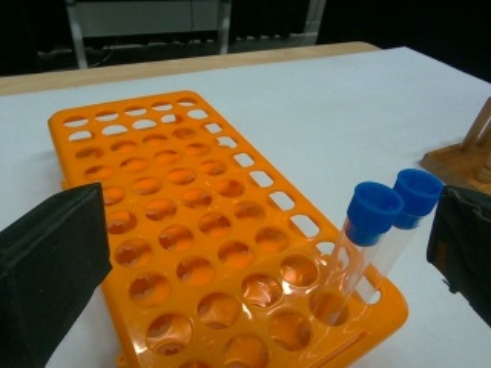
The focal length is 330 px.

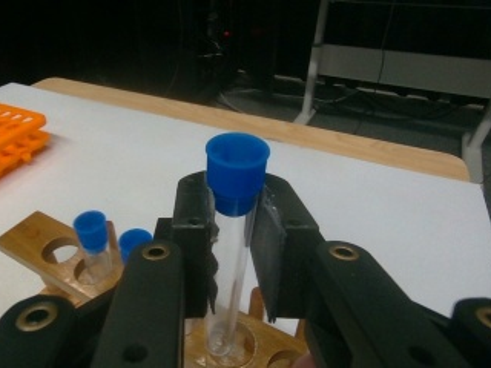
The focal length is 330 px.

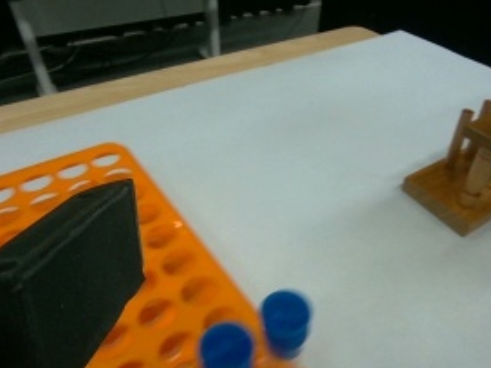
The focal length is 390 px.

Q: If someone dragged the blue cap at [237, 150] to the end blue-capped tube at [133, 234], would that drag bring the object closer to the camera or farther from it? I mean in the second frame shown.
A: Farther.
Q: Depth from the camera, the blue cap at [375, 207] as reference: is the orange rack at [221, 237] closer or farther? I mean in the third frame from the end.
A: Farther.
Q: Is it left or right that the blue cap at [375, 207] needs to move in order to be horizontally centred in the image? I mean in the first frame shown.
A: Left.
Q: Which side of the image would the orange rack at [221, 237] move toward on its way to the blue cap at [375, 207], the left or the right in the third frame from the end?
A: Right.
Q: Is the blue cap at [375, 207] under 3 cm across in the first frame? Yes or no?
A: Yes.
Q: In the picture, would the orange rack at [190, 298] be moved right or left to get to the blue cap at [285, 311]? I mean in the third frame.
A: Right.
